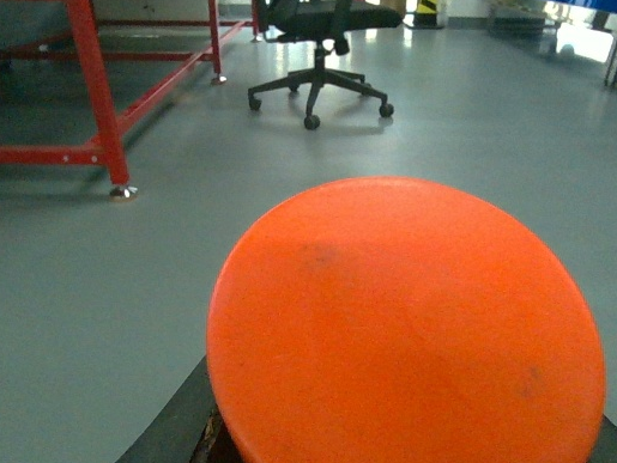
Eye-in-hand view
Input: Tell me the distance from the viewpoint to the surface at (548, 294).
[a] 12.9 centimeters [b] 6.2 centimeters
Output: b
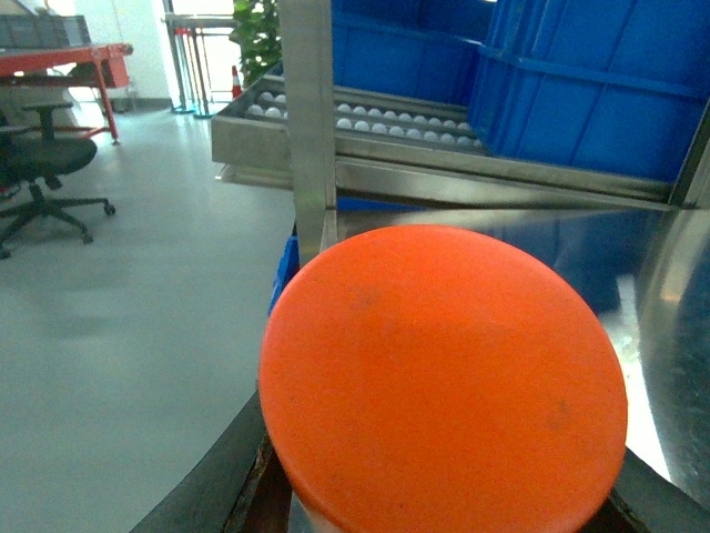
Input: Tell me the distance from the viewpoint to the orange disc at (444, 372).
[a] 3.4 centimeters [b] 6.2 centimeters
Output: b
